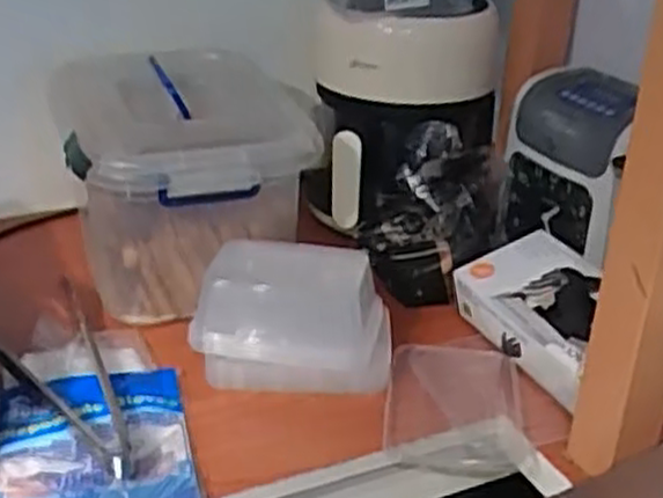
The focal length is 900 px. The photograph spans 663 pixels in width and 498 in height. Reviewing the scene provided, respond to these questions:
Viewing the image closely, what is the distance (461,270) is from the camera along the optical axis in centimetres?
93.8

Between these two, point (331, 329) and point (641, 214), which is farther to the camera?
point (331, 329)

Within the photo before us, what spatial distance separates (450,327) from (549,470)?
20.7cm

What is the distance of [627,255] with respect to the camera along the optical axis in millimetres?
692

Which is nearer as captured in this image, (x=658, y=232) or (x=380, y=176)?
(x=658, y=232)

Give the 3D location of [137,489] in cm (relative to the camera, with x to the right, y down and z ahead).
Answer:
(-15.5, 19.2, 72.2)

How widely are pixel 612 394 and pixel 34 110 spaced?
69.3 cm

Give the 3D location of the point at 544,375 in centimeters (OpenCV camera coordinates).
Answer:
(19.6, 11.7, 83.2)

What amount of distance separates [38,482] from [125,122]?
39.6cm

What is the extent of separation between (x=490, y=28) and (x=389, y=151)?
18.7 cm

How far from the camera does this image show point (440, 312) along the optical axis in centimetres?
97.7

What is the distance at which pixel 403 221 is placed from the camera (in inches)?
38.11

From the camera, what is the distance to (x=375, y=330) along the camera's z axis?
87.8 centimetres

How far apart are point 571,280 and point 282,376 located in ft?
0.950

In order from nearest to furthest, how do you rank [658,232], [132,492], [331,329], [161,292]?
[658,232] < [132,492] < [331,329] < [161,292]

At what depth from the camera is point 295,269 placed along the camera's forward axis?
84.9 cm

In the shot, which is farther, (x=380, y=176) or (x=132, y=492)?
(x=380, y=176)

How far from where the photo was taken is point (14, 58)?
1.022m

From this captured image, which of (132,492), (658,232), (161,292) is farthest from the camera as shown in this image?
(161,292)

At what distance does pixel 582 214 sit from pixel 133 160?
457 mm

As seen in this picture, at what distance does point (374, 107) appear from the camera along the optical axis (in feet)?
3.417

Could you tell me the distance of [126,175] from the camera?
2.753ft

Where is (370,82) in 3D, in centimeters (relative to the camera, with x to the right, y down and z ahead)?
(4.7, -19.8, 107.7)
